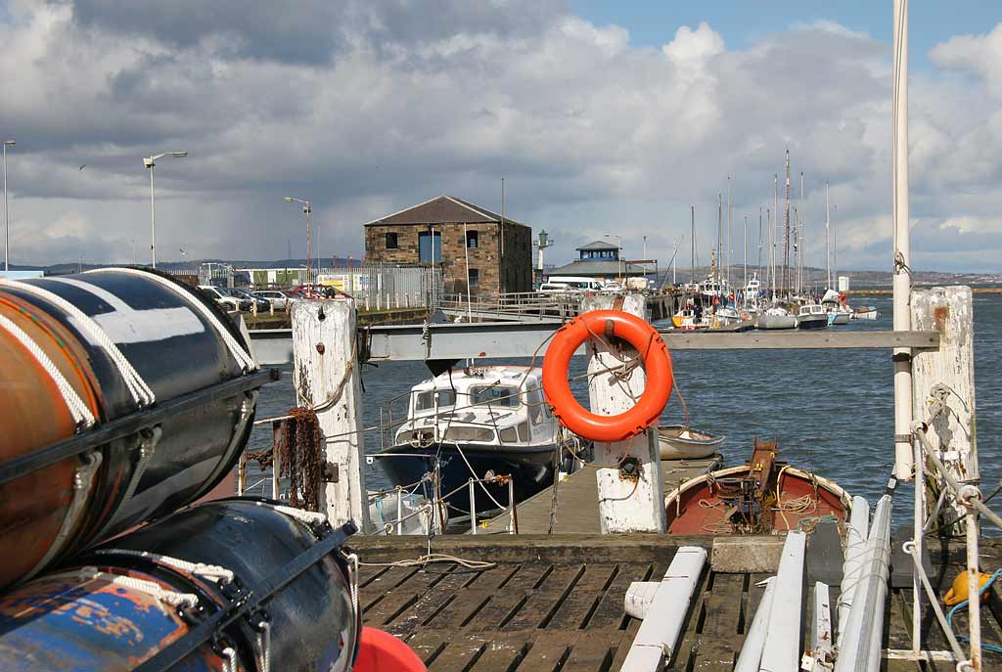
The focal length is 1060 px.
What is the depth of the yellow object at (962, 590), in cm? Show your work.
Edge pixels: (943, 604), (992, 573)
Real size ≈ 31.1 cm
Size in the image = √((992 - 943)² + (604 - 573)²) = 58 px
Depth = focal length × real size / size in the image = 1060 × 31.1 / 58 = 568.4 cm
